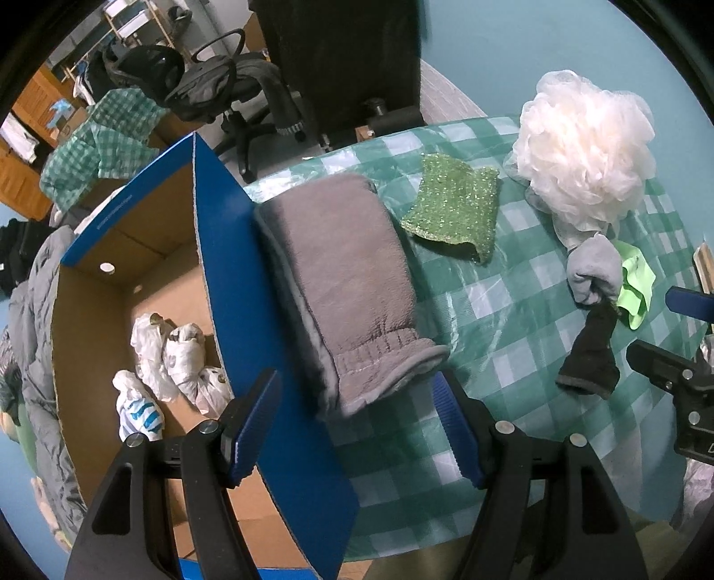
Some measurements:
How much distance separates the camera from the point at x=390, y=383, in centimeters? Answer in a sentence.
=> In camera coordinates, the point at x=390, y=383 has a depth of 13.4 cm.
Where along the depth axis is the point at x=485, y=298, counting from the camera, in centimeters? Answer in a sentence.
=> The point at x=485, y=298 appears at a camera distance of 20.6 cm.
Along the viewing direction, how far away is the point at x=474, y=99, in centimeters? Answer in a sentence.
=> Looking through the camera, the point at x=474, y=99 is about 61.6 cm away.
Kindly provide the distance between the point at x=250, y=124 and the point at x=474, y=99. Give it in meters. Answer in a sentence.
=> In the real scene, the point at x=250, y=124 and the point at x=474, y=99 are separated by 1.087 m, point to point.
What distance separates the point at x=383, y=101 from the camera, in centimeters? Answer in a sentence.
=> The depth of the point at x=383, y=101 is 90.5 cm.
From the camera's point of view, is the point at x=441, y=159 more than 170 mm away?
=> Yes
